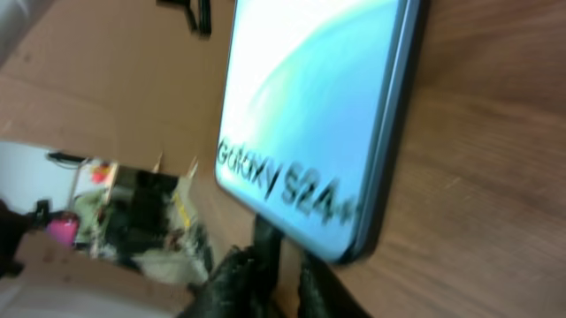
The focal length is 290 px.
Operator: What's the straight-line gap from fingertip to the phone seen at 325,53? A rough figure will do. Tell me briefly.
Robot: 0.07 m, roughly.
